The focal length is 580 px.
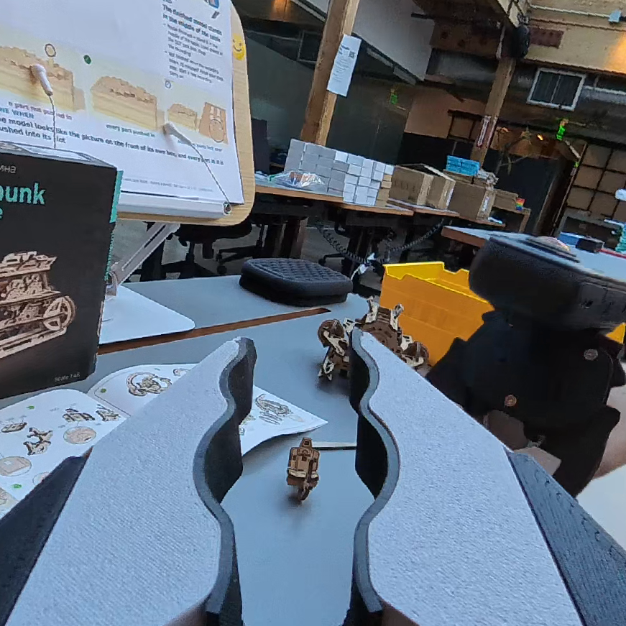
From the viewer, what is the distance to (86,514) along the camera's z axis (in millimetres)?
80

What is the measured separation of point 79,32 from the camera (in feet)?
1.617

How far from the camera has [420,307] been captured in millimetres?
739

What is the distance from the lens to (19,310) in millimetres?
397

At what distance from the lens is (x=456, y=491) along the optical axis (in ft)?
0.277

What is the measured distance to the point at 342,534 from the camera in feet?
1.153

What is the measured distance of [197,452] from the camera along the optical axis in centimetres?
9.3
